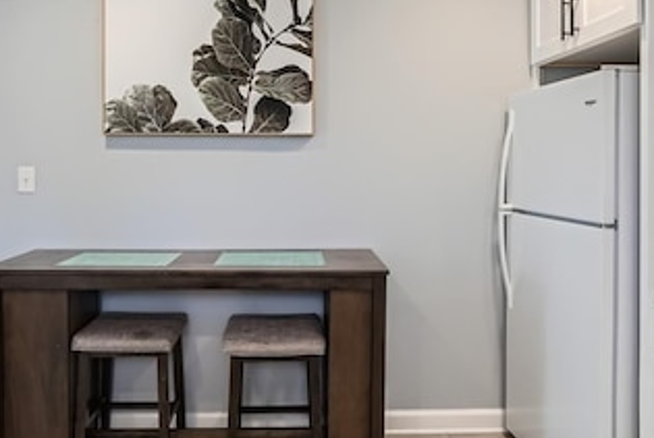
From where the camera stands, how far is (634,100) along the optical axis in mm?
2147

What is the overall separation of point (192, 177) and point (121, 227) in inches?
16.2

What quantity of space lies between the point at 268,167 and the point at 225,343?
0.89 metres

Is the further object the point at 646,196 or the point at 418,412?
the point at 418,412

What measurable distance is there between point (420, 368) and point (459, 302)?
0.37 meters

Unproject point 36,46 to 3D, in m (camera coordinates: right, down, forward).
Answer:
(-1.38, -0.82, 2.90)

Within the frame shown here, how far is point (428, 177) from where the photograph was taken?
10.0 feet

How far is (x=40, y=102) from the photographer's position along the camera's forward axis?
2.92 m

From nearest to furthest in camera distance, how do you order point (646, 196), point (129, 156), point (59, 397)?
point (646, 196) < point (59, 397) < point (129, 156)

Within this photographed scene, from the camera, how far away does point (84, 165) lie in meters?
2.96

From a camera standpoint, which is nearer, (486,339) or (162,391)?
(162,391)

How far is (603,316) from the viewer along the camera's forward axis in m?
2.22

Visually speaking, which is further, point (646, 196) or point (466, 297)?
point (466, 297)

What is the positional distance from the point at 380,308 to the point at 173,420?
1.19 meters

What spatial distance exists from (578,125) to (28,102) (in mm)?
2416

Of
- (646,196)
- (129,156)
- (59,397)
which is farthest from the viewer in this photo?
(129,156)

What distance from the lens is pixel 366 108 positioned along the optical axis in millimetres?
3016

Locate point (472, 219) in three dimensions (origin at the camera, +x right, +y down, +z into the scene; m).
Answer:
(0.69, -0.01, 3.09)

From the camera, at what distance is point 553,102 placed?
8.07 ft

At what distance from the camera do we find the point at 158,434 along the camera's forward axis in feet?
8.66

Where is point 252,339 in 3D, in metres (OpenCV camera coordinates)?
(-0.30, 0.47, 2.55)

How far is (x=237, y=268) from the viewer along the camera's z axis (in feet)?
8.20

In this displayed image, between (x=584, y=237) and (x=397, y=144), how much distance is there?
1039 millimetres
